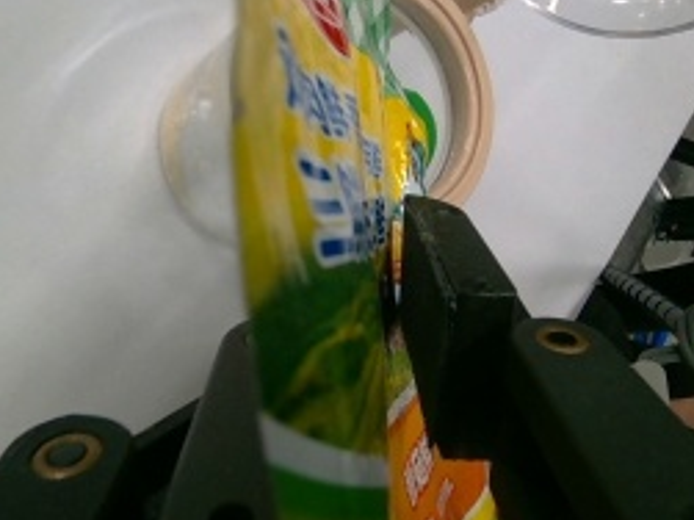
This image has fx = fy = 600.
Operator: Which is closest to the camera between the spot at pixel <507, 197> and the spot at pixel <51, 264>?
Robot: the spot at pixel <51, 264>
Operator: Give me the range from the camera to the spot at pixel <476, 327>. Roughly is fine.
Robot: 0.08 m
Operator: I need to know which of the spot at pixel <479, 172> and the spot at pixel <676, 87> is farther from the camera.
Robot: the spot at pixel <676, 87>
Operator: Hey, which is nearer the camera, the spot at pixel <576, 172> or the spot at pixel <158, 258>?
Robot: the spot at pixel <158, 258>
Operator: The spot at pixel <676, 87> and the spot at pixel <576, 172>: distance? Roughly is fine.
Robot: 0.12 m
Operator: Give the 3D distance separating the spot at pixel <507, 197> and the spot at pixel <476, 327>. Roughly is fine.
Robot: 0.25 m
